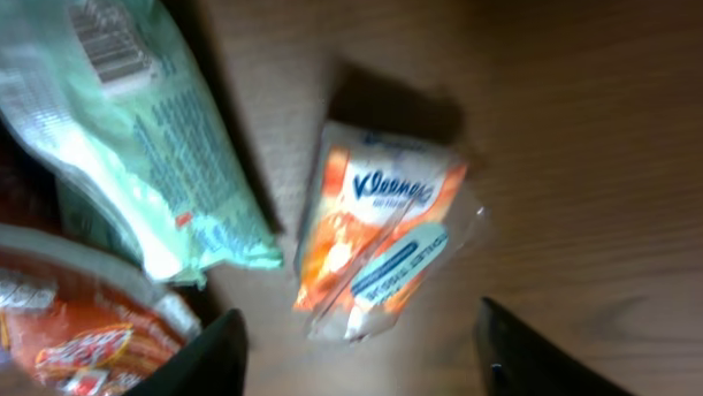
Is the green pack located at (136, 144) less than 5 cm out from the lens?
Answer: no
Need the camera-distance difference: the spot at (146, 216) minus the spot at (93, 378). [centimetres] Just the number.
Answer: -2.4
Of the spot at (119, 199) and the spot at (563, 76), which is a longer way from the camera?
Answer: spot at (563, 76)
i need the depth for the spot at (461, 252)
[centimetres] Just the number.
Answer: 18.2
